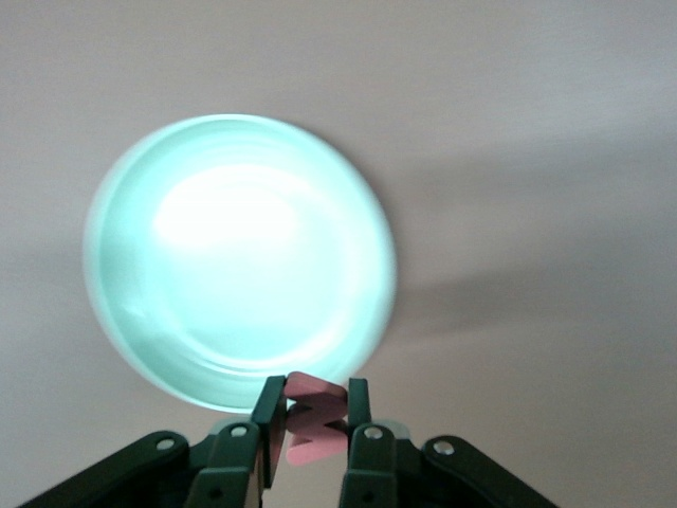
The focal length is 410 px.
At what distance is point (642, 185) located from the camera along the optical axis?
267mm

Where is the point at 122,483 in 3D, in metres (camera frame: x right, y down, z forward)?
(-0.051, 0.052, 0.094)

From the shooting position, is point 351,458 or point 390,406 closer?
point 351,458

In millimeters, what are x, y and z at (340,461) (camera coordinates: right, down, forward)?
(-1, 160, 320)

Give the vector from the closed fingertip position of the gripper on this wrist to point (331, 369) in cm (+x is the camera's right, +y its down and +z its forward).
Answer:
(0.3, 1.3, 11.2)

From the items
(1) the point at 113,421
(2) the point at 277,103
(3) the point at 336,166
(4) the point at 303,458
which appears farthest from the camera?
(1) the point at 113,421

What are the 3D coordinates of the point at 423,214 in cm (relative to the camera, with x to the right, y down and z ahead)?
(5.6, -3.0, 28.0)

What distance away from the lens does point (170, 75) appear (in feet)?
0.90

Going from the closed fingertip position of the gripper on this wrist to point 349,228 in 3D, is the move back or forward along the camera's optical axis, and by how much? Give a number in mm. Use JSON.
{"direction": "forward", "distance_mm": 104}

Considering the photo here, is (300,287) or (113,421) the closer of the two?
(300,287)

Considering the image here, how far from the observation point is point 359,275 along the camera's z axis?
0.894ft

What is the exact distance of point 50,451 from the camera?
1.099ft

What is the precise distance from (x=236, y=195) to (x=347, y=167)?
3.08 inches

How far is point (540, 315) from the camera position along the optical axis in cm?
28.7

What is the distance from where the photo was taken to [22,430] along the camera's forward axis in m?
0.33

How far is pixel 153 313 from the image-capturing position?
296 mm

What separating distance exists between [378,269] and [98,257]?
0.19m

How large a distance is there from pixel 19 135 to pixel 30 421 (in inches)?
8.86

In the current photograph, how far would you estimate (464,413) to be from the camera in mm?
304

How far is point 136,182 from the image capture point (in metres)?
0.28

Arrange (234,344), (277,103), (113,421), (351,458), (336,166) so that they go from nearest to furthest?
(351,458) < (336,166) < (277,103) < (234,344) < (113,421)

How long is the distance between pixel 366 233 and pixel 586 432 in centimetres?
22.3

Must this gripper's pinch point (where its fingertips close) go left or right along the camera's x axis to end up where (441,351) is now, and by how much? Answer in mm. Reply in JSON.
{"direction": "right", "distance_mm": 83}

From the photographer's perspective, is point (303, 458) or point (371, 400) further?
point (371, 400)

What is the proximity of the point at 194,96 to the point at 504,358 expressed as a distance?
0.28m

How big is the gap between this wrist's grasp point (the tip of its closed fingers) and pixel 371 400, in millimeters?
153

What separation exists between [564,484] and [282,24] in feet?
1.27
